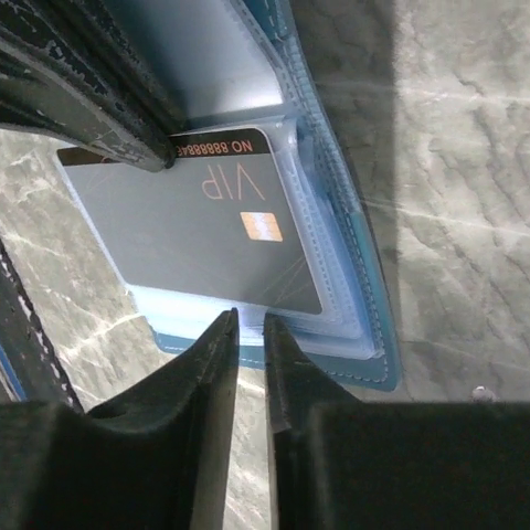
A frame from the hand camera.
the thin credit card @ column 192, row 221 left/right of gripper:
left
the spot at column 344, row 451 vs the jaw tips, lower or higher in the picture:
lower
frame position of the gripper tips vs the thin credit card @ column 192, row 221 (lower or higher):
lower
